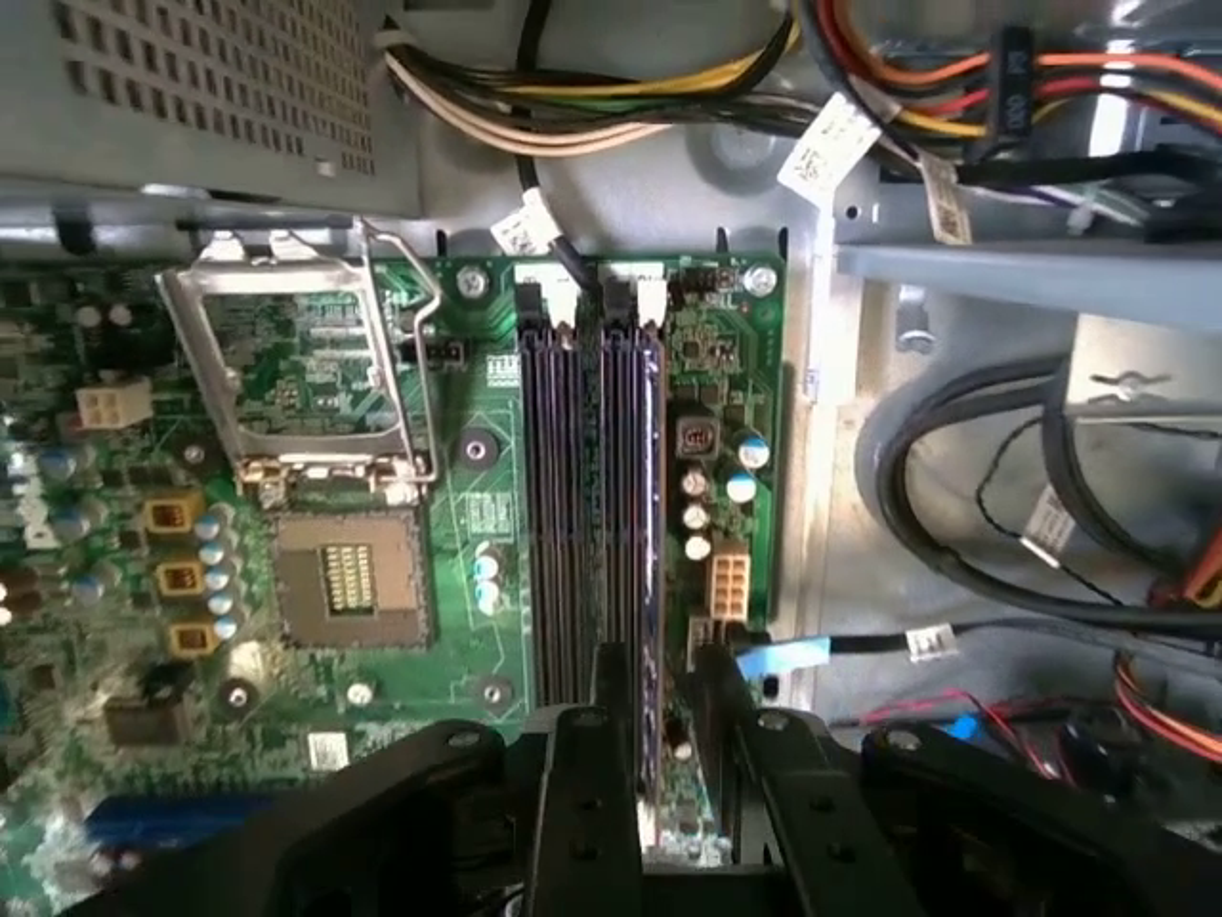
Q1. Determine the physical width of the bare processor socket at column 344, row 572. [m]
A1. 0.041 m.

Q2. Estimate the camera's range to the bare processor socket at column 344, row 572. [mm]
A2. 209 mm.

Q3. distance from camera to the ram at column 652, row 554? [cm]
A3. 19.0 cm.

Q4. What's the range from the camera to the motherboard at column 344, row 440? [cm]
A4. 19.1 cm.

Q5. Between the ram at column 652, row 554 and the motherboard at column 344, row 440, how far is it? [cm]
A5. 8.3 cm.

